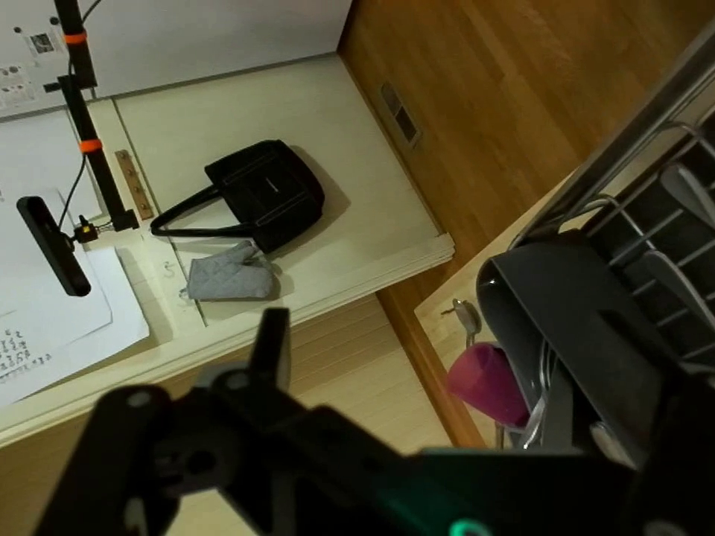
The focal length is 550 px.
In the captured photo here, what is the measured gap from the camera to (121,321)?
6.165 feet

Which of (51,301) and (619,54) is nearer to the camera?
(619,54)

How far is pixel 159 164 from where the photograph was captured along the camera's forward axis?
222.3cm

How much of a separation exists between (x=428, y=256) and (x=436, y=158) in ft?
1.37

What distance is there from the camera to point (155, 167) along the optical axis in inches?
87.11

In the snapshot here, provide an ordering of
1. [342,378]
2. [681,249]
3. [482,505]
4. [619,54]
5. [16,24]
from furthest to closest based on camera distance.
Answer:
[342,378]
[16,24]
[619,54]
[681,249]
[482,505]

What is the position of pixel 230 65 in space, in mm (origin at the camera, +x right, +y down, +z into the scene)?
(-583, -931, 2485)

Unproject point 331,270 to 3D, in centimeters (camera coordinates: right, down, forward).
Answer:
(-10.8, 1.1, 220.6)

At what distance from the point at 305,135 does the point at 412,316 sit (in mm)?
1121

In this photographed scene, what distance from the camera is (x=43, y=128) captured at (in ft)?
7.34

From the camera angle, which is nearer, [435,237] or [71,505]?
[71,505]

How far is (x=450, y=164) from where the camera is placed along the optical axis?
2275mm

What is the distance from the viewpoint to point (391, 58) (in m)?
2.38

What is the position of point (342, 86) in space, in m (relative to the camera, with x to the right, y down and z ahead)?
(-0.078, -0.908, 2.737)

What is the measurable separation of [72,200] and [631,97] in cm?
192.1

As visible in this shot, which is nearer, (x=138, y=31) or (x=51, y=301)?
(x=51, y=301)

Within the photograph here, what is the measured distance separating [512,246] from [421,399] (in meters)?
2.75

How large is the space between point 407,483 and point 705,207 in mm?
382

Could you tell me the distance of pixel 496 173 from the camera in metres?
2.06

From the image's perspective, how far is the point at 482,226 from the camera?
221.7 centimetres

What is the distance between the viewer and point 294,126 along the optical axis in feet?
8.28

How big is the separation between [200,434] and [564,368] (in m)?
0.36

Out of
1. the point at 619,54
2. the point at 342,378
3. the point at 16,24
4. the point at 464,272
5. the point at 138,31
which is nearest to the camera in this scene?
the point at 464,272
